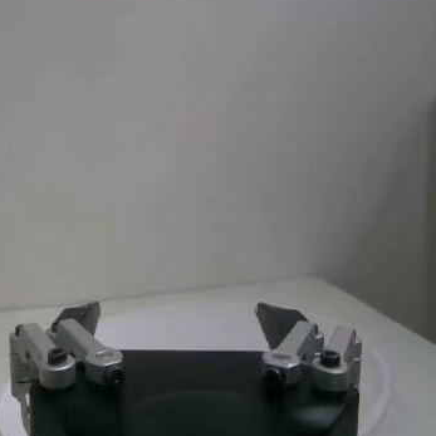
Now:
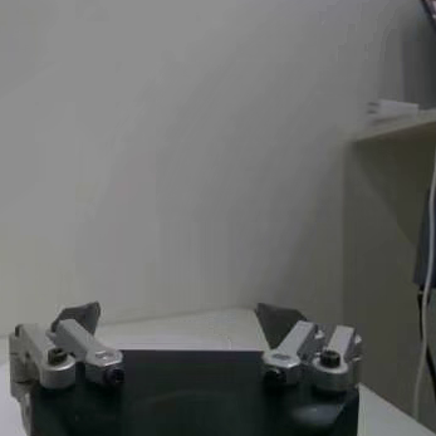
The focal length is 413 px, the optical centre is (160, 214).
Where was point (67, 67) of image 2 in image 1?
[132, 37]
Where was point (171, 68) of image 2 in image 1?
[238, 30]
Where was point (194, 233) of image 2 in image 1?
[264, 200]
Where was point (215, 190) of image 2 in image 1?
[286, 156]
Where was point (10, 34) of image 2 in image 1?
[77, 8]
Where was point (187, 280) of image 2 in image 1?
[258, 248]
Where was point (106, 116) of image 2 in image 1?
[172, 84]
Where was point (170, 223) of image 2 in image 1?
[239, 190]
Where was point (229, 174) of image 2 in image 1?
[300, 138]
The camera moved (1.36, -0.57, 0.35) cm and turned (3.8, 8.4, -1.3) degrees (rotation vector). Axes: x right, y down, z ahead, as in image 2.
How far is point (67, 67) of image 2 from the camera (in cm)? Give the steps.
In image 1: (132, 37)
Lens distortion: small
With the camera's turn undone = (132, 37) rotated by (-3.8, -8.4, 1.3) degrees = (75, 64)
Shift in x = 75 − 67 = 8 px, too small to triangulate
Depth by eye ≈ 66.0 cm
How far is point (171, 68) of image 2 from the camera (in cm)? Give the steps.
In image 1: (238, 30)
Lens distortion: small
With the camera's turn undone = (238, 30) rotated by (-3.8, -8.4, 1.3) degrees = (179, 66)
Shift in x = 179 − 171 = 8 px, too small to triangulate
Depth by eye ≈ 70.4 cm
